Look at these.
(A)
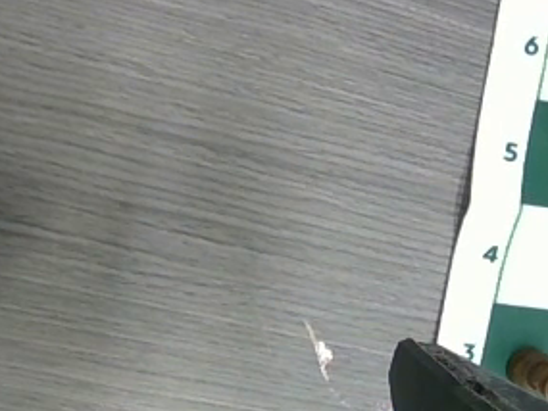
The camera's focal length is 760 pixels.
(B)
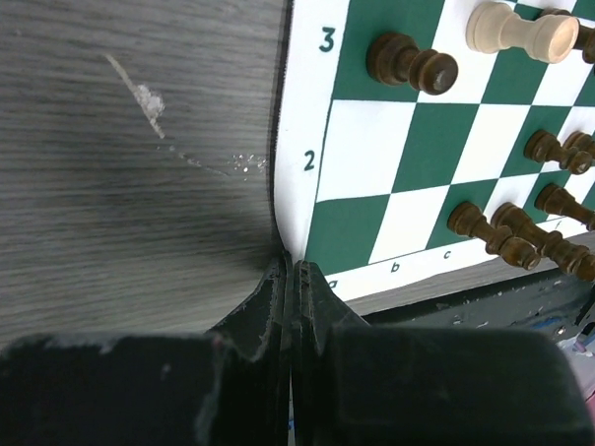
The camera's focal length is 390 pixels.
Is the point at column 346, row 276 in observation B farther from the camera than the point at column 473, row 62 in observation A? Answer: no
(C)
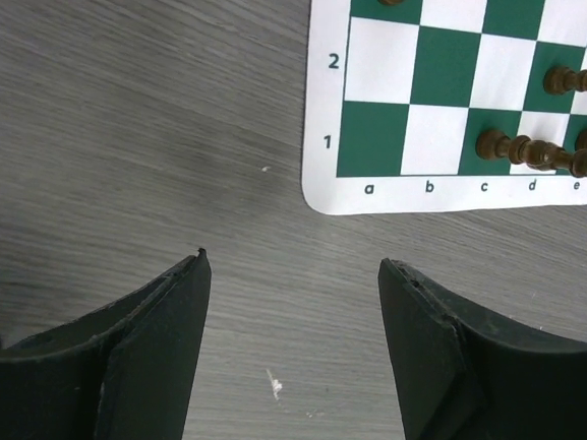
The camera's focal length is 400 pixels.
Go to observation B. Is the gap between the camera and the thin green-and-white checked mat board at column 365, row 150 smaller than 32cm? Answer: yes
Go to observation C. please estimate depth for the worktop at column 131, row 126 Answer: 16.8cm
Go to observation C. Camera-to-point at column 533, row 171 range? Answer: 23.6cm
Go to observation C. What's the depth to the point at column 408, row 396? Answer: 11.1cm
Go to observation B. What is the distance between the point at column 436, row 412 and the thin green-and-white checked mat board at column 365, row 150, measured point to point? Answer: 12.1cm
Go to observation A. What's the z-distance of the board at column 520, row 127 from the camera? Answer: 27.5cm
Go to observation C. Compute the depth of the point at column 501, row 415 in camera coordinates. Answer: 6.3cm
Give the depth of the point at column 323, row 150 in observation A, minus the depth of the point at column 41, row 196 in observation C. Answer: 9.7cm
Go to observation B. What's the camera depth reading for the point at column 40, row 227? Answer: 10.2cm
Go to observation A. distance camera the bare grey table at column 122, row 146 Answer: 25.0cm
